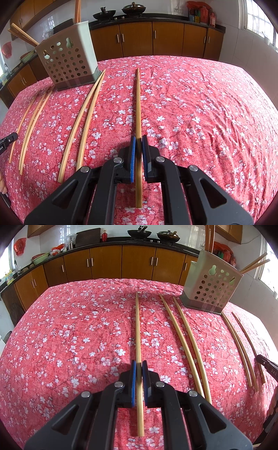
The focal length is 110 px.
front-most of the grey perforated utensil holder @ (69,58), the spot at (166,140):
the spot at (166,140)
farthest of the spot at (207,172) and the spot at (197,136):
the spot at (197,136)
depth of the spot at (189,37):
106.1 cm
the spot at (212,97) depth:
18.1 cm
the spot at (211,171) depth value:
9.4 cm
